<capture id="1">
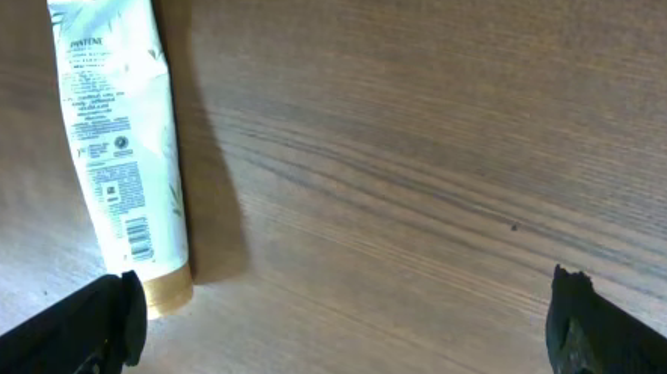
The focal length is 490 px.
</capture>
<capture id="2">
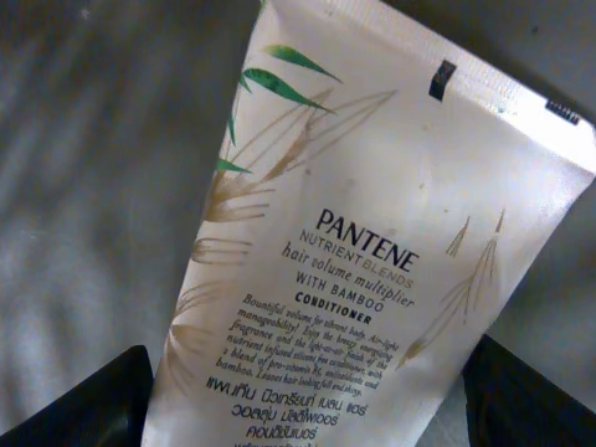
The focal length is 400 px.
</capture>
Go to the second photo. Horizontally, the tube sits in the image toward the right.
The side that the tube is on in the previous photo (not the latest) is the left.
